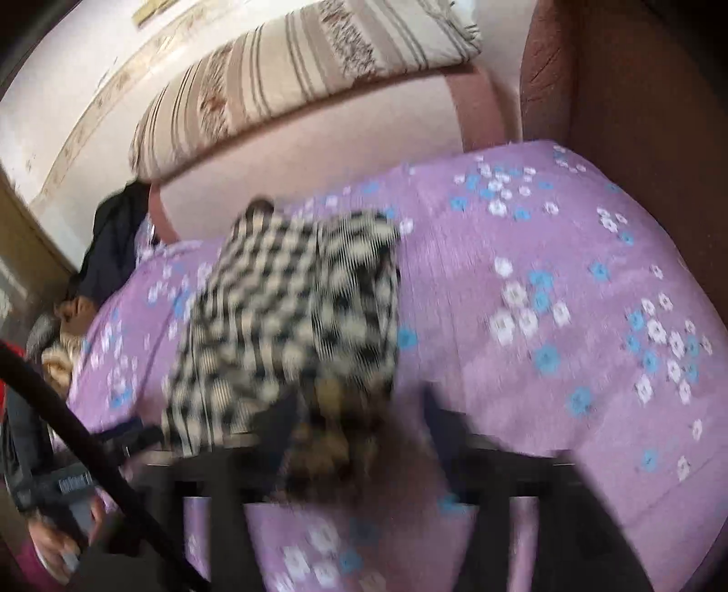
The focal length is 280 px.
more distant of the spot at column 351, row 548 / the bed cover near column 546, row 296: the bed cover near column 546, row 296
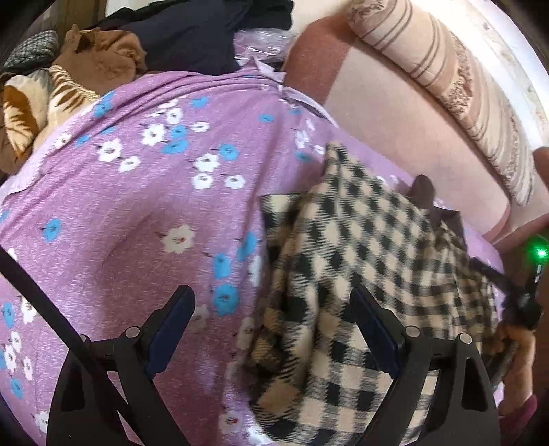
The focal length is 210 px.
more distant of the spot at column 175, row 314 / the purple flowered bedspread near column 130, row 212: the purple flowered bedspread near column 130, row 212
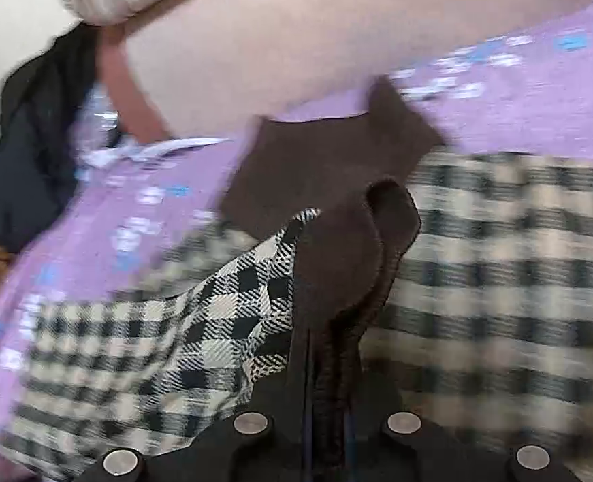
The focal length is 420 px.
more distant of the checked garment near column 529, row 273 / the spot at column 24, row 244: the spot at column 24, row 244
